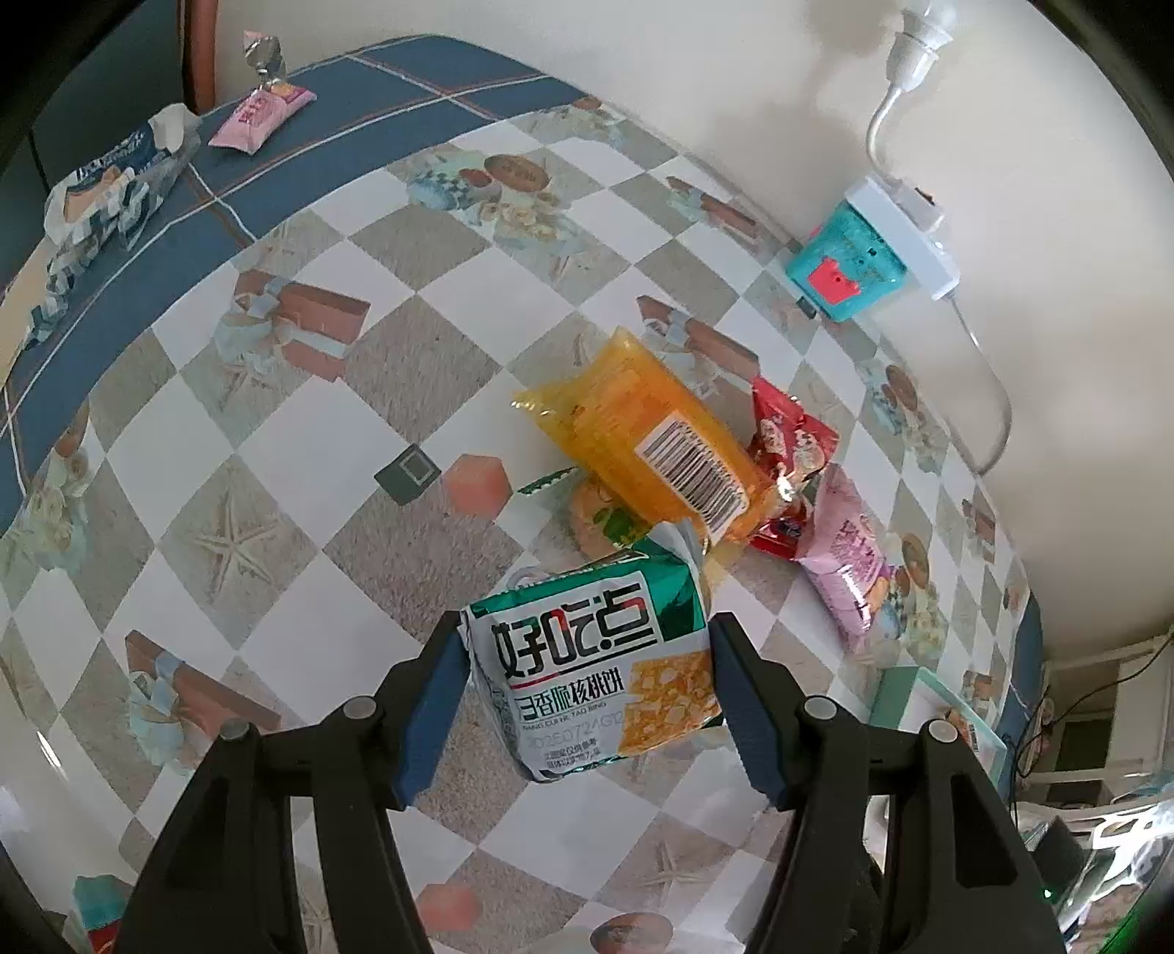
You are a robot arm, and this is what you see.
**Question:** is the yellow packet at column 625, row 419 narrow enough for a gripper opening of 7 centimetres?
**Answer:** yes

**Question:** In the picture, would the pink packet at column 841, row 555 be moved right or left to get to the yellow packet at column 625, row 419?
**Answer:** left

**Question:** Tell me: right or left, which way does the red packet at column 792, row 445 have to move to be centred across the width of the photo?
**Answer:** left

